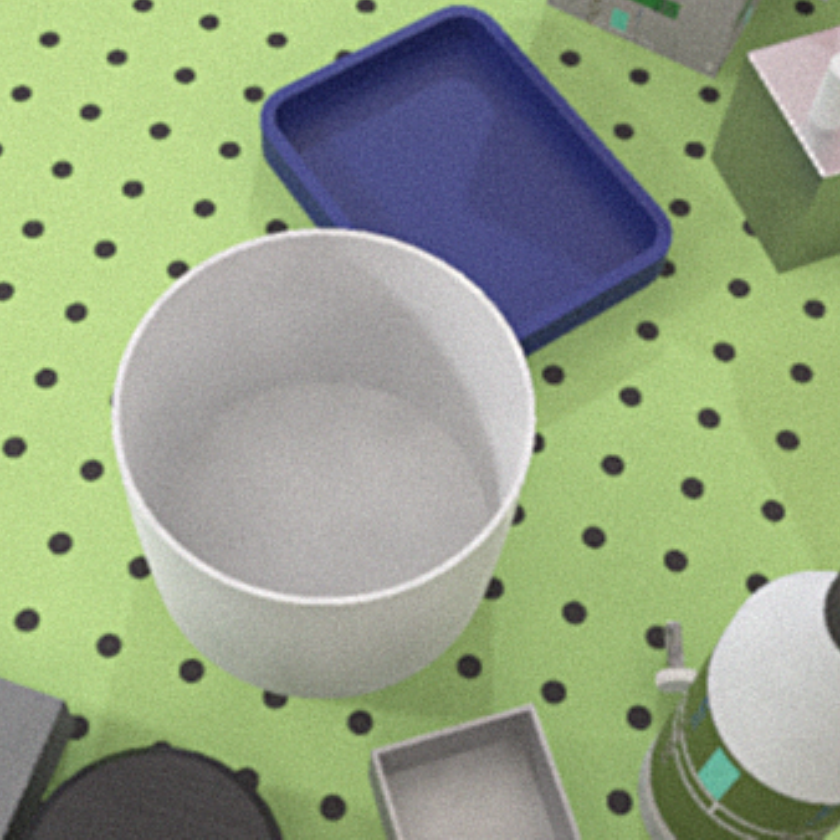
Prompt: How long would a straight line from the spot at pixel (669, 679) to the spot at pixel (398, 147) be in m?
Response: 0.243m

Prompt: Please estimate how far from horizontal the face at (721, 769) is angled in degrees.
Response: 90 deg

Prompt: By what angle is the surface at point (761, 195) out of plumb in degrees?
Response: 0 deg

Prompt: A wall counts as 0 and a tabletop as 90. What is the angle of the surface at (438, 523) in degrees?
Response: 90 deg

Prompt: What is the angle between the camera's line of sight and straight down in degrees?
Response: 27 deg

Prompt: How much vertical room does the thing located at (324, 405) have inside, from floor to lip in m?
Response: 0.096m

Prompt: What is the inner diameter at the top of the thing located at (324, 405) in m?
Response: 0.126m

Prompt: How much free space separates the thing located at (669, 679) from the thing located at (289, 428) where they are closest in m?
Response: 0.063m

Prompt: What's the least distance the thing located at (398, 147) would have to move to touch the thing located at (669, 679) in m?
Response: 0.115m

